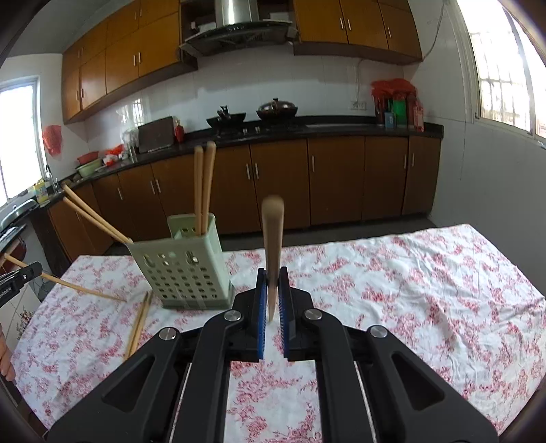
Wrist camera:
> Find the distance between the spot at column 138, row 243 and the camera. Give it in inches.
9.1 in
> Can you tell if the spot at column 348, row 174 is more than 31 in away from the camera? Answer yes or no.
yes
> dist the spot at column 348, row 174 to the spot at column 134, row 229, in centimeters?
179.2 cm
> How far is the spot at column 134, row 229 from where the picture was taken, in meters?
1.566 m
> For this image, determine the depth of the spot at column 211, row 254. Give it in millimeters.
252 mm
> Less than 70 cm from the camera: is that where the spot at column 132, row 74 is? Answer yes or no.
no
